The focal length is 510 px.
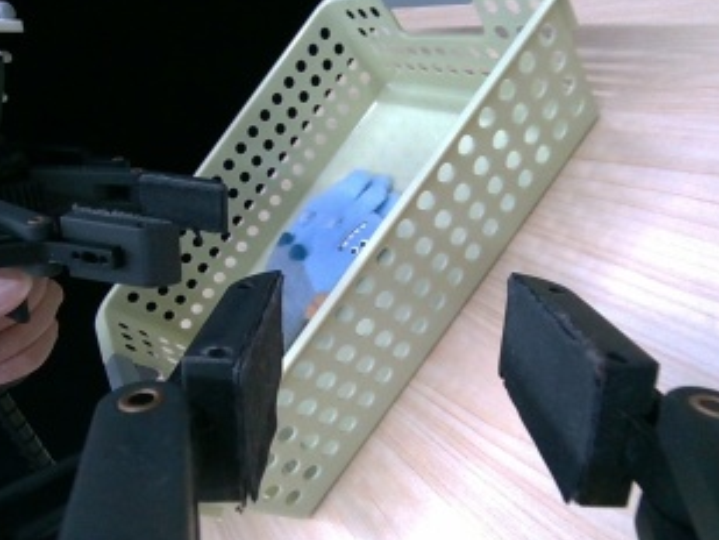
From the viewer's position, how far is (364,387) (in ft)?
0.797

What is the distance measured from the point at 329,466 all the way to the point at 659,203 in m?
0.197

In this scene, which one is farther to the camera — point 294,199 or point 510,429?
point 294,199

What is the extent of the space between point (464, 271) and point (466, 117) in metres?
0.078

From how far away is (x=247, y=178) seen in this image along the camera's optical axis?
1.273ft

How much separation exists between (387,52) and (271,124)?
3.90 inches

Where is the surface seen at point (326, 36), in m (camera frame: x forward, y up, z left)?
(0.379, 0.176, 0.025)

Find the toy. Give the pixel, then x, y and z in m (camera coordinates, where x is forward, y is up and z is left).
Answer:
(336, 231), at (0.324, 0.024, 0.015)

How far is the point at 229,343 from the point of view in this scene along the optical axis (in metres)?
0.073

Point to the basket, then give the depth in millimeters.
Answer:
(457, 168), 222 millimeters

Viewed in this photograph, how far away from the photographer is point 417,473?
0.238m

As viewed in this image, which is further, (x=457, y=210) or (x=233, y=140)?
(x=233, y=140)

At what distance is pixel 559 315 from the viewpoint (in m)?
0.084

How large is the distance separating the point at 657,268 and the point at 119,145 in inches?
18.81

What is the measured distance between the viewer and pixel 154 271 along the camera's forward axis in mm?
172

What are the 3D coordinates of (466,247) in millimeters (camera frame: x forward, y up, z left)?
(247, 11, -52)

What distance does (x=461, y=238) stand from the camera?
0.799 feet

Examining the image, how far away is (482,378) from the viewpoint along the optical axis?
24.0 cm

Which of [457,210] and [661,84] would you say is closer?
[457,210]
